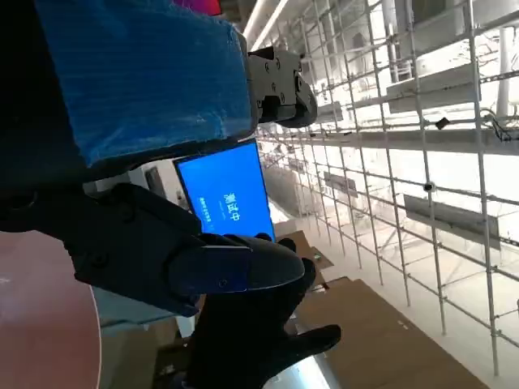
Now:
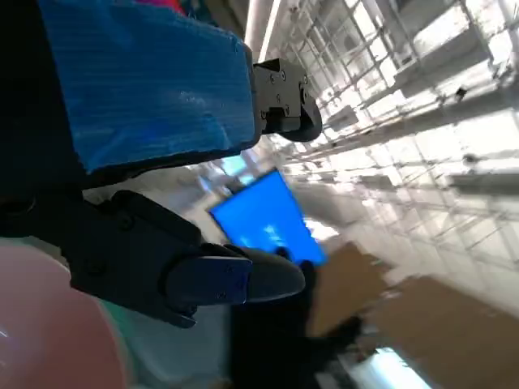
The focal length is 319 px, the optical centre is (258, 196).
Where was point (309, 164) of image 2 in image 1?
[283, 146]
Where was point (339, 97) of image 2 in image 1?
[331, 91]
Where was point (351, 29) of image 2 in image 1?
[364, 27]
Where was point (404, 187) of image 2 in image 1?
[365, 195]
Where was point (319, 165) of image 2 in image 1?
[292, 151]
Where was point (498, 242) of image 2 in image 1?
[430, 266]
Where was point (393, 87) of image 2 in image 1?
[384, 97]
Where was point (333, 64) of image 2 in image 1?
[335, 57]
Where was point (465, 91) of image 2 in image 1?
[446, 122]
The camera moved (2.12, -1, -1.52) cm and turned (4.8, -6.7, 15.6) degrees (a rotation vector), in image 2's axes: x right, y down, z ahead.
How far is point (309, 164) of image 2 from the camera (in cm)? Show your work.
Same point in image 1: (283, 146)
Lens distortion: small
Without the rotation = (283, 146) rotated by (-4.8, 6.7, -15.6) degrees = (309, 162)
Shift in y = 162 - 164 = -2 px, too small to triangulate
Depth by eye: about 625.0 cm
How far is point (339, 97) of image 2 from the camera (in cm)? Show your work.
Same point in image 1: (331, 91)
Lens distortion: small
Without the rotation = (331, 91) rotated by (-4.8, 6.7, -15.6) degrees = (341, 96)
Shift in x = 341 - 339 = 2 px, too small to triangulate
Depth by eye: about 463.3 cm
